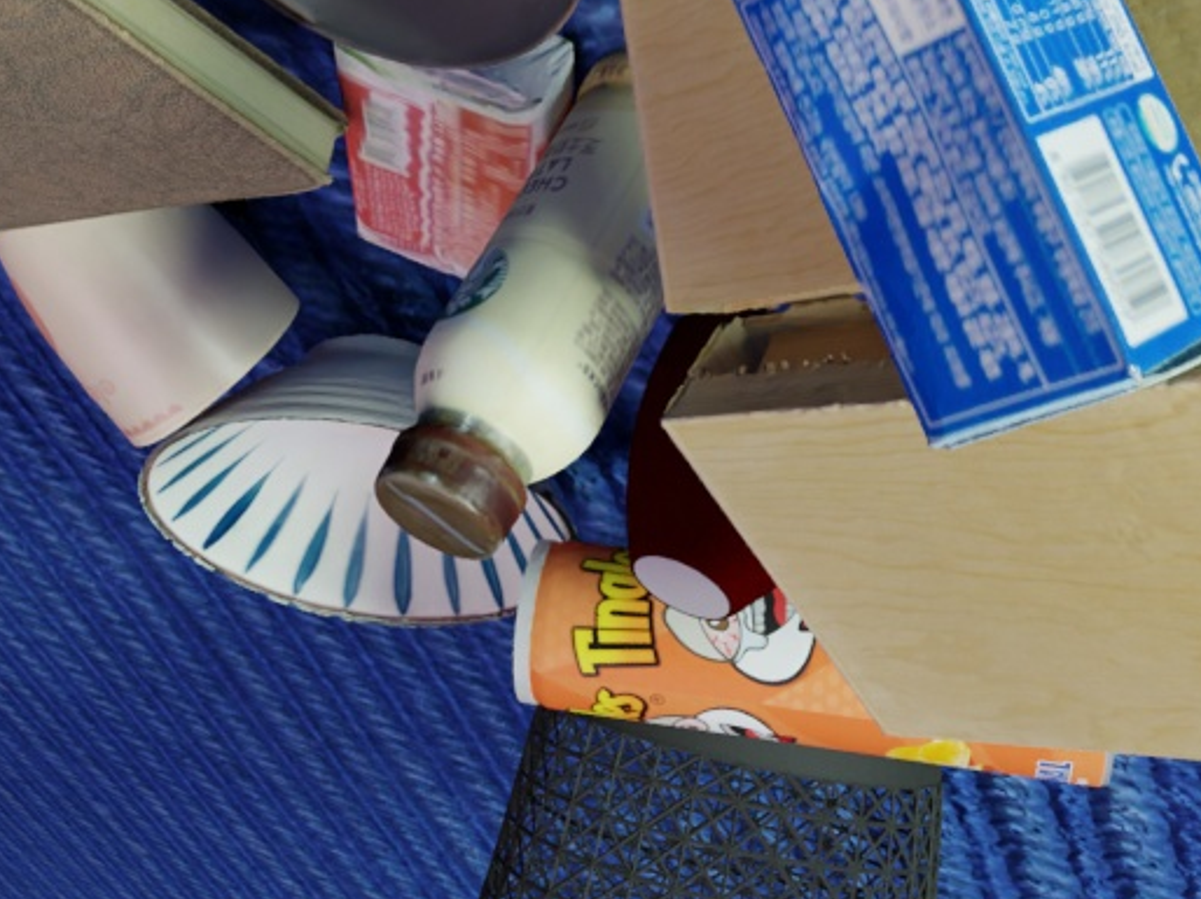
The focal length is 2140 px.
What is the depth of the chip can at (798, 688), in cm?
78.3
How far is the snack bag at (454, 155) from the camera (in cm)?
71.5
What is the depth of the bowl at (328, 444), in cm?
86.6
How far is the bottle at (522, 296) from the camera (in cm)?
63.0
